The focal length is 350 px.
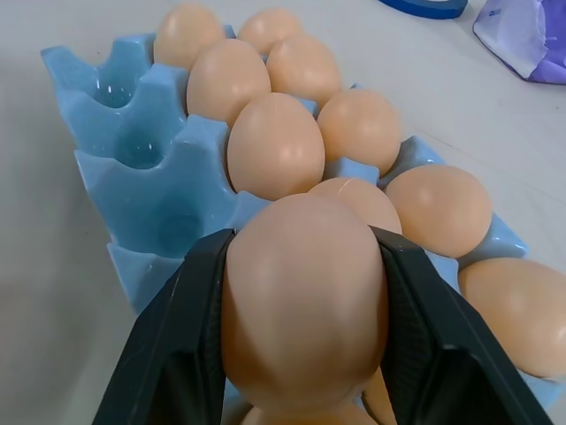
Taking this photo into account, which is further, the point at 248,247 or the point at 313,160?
the point at 313,160

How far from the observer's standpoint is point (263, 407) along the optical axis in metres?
0.07

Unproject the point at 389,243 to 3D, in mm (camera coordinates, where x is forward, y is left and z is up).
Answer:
(79, -25, -7)

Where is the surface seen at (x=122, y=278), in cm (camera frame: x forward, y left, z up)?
(10.0, 4.5, -1.9)

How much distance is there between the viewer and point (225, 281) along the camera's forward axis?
0.234 feet

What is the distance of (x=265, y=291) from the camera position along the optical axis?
0.07 metres

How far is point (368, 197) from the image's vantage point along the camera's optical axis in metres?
0.11

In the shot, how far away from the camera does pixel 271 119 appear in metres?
0.13

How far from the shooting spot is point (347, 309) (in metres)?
0.07

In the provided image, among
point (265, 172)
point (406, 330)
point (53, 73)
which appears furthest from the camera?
point (53, 73)

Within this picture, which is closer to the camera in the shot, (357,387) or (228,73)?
(357,387)

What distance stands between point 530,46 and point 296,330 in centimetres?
38.7

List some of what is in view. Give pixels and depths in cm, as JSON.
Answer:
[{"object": "egg", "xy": [300, 284], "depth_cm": 6.6}]

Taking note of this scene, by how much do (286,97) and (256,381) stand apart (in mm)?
106

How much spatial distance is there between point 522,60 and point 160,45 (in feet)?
1.09

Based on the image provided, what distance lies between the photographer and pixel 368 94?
156mm

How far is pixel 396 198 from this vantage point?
0.14 metres
